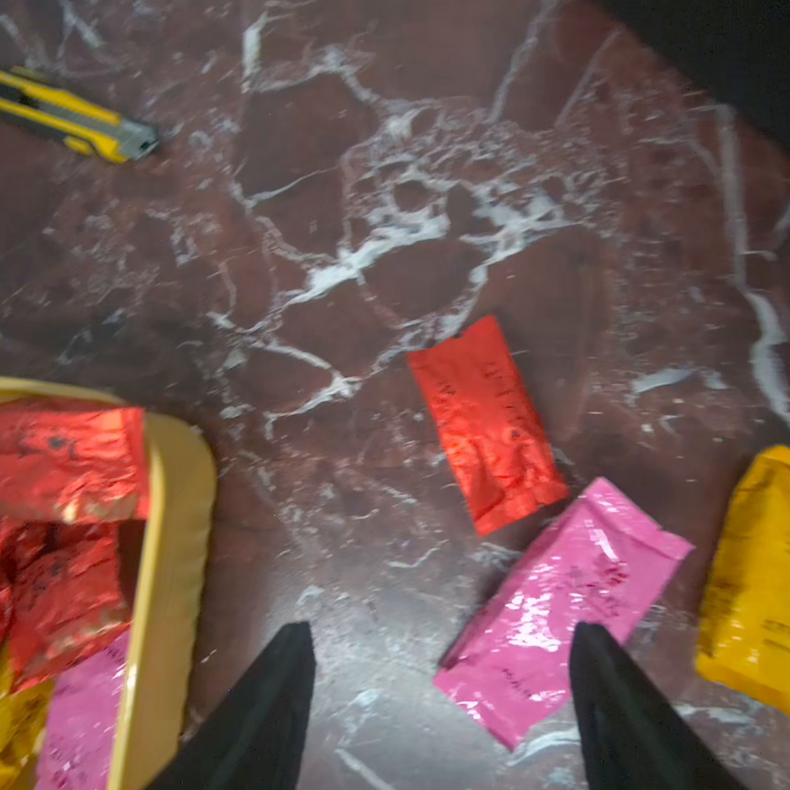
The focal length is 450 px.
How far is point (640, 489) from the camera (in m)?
0.250
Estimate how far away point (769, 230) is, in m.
0.253
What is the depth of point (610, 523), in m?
0.212
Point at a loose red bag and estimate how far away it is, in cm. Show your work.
Pixel: (485, 426)
Endpoints: (441, 444), (534, 405)
Span in pixels = √((534 − 441)² + (444 − 405)²) = 101 px
True span ≈ 5.4 cm
Distance = focal length × true span ÷ span in pixels = 450 × 5.4 ÷ 101 = 24.1 cm
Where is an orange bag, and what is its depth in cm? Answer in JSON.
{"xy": [789, 585], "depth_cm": 20.5}
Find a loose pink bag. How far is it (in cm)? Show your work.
Pixel: (558, 604)
Endpoints: (474, 720), (644, 512)
Span in pixels = √((644 − 474)² + (720 − 512)²) = 269 px
True span ≈ 13.8 cm
Distance = focal length × true span ÷ span in pixels = 450 × 13.8 ÷ 269 = 23.1 cm
